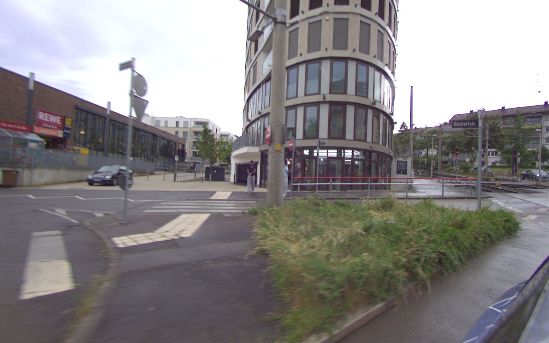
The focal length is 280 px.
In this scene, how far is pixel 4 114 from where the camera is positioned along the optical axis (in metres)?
23.7

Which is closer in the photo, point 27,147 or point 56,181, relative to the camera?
point 27,147

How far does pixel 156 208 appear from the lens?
35.0ft

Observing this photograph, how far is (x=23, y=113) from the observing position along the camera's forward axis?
25.4 m

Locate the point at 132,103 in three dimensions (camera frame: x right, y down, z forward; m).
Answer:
(-3.73, -1.68, 7.64)

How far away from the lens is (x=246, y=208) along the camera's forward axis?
10948mm

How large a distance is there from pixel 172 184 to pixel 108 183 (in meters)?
6.50

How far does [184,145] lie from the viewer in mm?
66293

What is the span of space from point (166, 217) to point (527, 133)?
76.6m

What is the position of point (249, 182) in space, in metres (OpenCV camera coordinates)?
(-1.25, 0.79, 16.47)

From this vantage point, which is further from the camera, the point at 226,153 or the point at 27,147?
the point at 226,153

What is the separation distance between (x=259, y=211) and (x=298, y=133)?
11.9m

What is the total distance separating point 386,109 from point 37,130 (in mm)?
31089

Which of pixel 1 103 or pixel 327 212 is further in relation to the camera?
pixel 1 103

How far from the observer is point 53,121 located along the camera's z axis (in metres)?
28.7

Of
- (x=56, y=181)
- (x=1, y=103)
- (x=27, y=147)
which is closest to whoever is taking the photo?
(x=27, y=147)

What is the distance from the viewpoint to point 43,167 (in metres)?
18.8

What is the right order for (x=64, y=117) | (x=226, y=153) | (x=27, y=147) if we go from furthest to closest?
(x=226, y=153) → (x=64, y=117) → (x=27, y=147)

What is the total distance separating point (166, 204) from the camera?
11.6 meters

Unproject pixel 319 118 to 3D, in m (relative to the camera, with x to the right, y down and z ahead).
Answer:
(3.19, -3.16, 18.73)

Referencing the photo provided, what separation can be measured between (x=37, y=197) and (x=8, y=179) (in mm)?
6650

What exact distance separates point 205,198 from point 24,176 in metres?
12.3

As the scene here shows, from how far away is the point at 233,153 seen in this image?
95.4 feet
